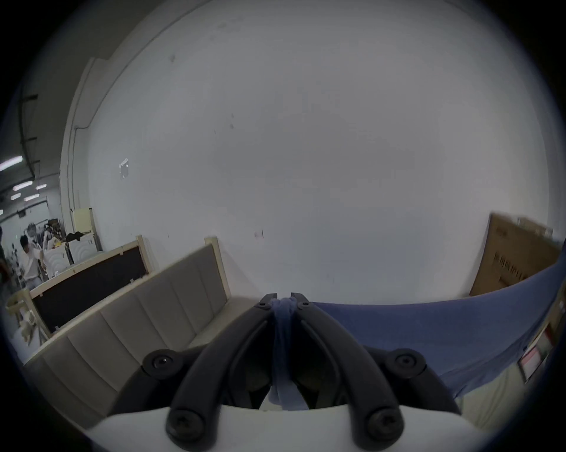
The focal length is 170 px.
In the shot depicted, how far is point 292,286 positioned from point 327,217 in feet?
1.311

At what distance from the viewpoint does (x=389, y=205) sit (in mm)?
595

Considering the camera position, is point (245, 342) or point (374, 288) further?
point (374, 288)

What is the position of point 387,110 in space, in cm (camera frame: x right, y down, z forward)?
(42.3, -47.4, 48.8)

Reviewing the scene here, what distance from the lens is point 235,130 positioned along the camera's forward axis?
2.273ft

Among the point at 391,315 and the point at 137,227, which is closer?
the point at 391,315

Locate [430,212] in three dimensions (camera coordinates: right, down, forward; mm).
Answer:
(636, -63, 540)

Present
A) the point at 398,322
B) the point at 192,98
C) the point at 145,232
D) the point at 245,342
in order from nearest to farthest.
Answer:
the point at 245,342 < the point at 398,322 < the point at 192,98 < the point at 145,232

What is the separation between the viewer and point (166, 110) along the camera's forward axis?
2.525 feet

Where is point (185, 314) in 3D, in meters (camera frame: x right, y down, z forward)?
(-0.426, 0.385, 0.589)

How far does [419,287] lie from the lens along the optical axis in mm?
628

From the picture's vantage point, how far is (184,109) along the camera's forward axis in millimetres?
737

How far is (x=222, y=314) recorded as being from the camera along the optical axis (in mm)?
781

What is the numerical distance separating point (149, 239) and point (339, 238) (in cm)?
142.4

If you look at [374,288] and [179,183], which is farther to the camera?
[179,183]

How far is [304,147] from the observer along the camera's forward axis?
636 millimetres

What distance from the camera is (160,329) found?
1.477ft

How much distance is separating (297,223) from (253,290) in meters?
0.478

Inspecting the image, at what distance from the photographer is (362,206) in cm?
63.0

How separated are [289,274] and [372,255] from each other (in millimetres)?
406

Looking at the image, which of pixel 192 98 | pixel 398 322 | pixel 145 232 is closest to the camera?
pixel 398 322

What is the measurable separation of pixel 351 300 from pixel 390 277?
227 millimetres

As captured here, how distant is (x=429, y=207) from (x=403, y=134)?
1.069ft
